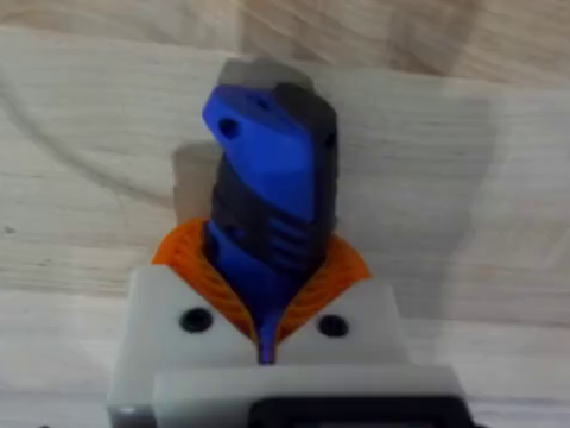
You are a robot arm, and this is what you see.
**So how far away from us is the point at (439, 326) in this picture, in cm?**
25.7 centimetres

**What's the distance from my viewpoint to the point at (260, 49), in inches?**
5.8 inches

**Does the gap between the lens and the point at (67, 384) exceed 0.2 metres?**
Yes

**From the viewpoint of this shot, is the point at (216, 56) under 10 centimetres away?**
No

